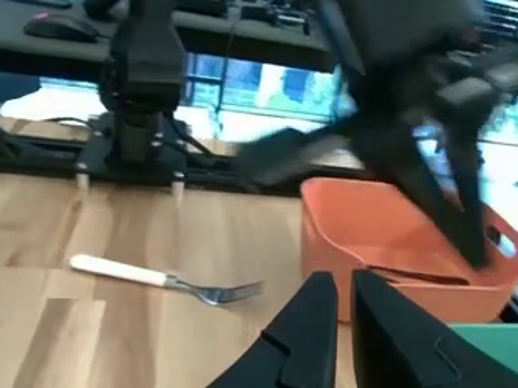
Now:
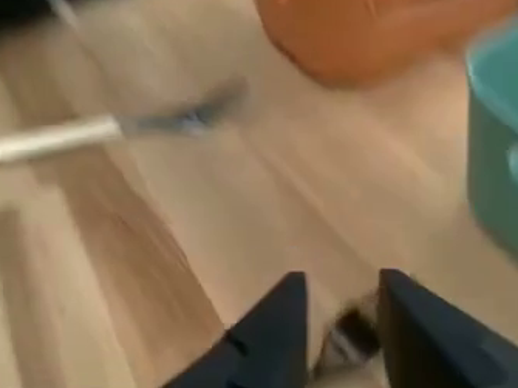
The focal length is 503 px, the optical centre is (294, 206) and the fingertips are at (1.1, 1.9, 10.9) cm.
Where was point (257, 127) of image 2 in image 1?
[255, 320]
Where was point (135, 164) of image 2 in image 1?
[161, 308]
